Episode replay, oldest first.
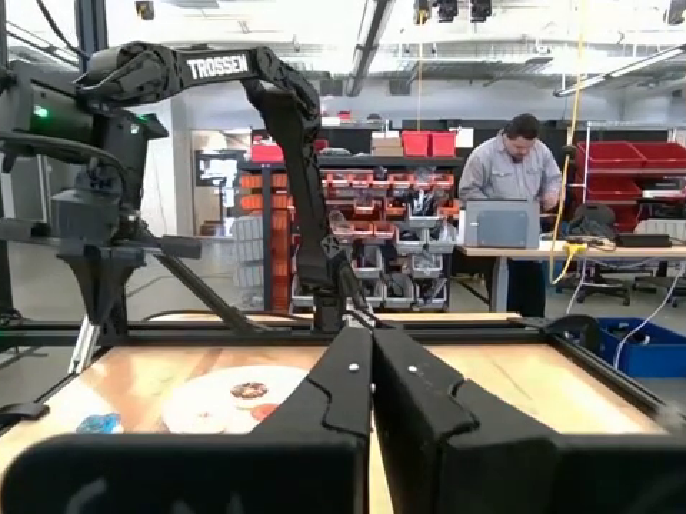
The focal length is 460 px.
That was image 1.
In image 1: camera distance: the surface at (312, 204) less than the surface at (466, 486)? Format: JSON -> {"answer": false}
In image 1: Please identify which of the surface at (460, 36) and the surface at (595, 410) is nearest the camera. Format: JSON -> {"answer": "surface at (595, 410)"}
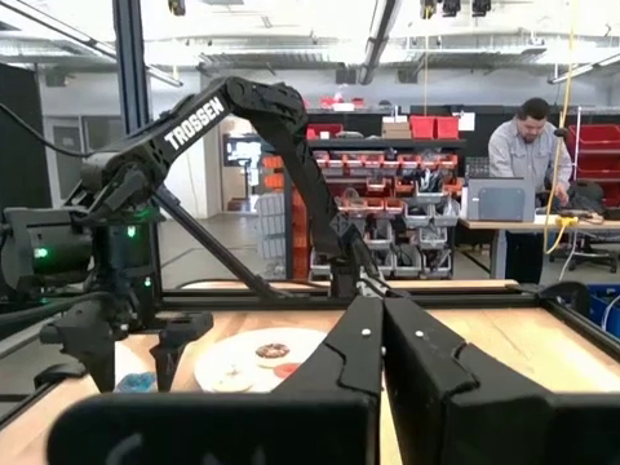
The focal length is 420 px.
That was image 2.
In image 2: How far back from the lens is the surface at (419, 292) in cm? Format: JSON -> {"answer_cm": 78.2}
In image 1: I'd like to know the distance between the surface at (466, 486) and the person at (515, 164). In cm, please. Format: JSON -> {"answer_cm": 254.4}
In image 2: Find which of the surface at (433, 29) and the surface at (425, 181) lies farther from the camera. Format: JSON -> {"answer": "surface at (433, 29)"}
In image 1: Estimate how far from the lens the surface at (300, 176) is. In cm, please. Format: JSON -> {"answer_cm": 69.3}
